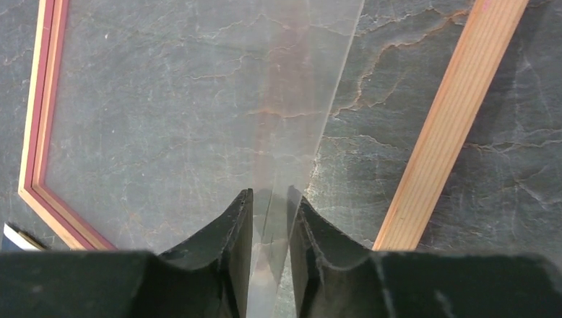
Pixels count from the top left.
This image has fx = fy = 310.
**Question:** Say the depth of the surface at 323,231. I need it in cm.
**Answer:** I'd estimate 9.3 centimetres.

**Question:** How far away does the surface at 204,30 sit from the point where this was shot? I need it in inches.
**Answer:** Around 9.6 inches.

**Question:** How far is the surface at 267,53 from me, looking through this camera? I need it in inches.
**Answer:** 8.5 inches from the camera.

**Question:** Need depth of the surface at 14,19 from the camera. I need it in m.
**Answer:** Close to 0.419 metres.

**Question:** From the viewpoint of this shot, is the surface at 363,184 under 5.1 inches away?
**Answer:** no

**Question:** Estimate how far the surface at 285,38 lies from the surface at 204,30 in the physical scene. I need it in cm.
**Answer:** I'd say 7.6 centimetres.

